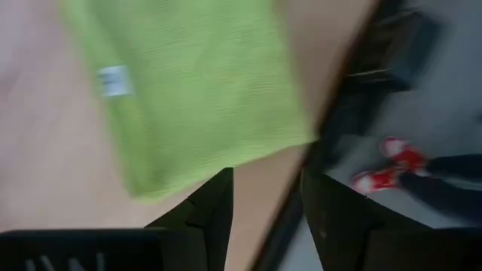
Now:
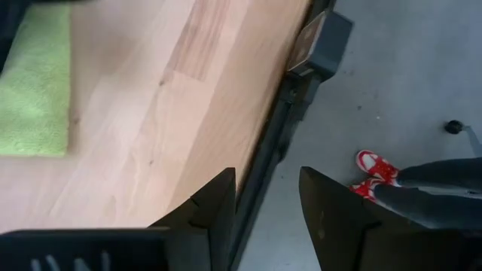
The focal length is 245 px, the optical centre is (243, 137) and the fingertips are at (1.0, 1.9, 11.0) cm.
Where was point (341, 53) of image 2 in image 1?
[421, 60]
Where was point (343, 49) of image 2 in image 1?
[424, 57]
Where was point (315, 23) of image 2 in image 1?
[397, 25]
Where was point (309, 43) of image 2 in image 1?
[388, 49]
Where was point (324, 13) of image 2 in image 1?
[414, 15]
